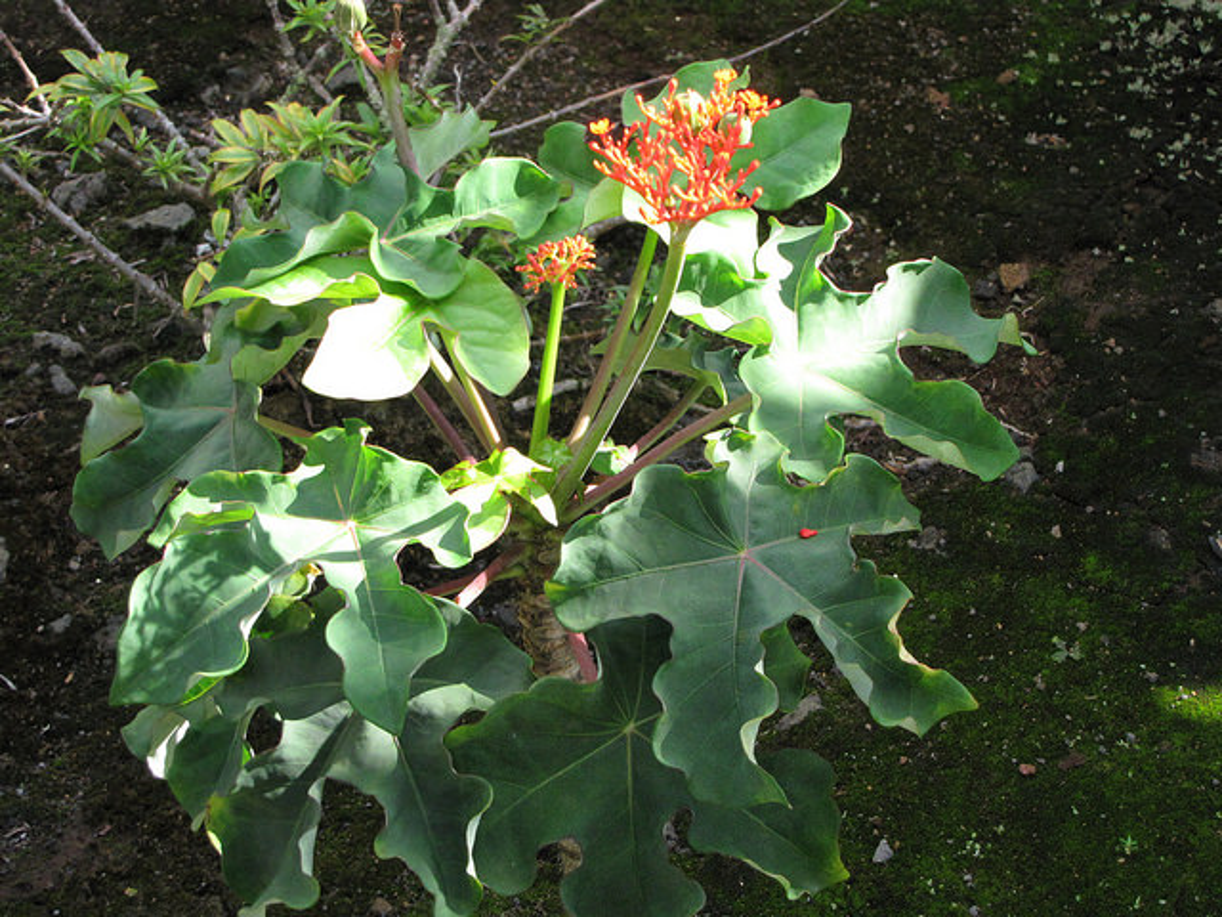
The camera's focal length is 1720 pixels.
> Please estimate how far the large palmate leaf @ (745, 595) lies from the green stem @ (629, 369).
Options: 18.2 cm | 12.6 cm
12.6 cm
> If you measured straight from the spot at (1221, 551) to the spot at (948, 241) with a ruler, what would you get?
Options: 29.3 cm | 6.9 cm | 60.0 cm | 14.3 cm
29.3 cm
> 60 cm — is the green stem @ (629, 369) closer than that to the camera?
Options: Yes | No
No
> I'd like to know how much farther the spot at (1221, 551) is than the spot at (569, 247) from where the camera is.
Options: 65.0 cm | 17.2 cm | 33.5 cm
17.2 cm
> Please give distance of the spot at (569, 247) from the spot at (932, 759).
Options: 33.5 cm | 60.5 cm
33.5 cm
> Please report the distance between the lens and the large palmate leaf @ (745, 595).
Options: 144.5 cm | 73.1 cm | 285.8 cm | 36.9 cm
73.1 cm
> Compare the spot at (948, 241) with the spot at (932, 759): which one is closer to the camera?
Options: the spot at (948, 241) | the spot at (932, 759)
the spot at (932, 759)
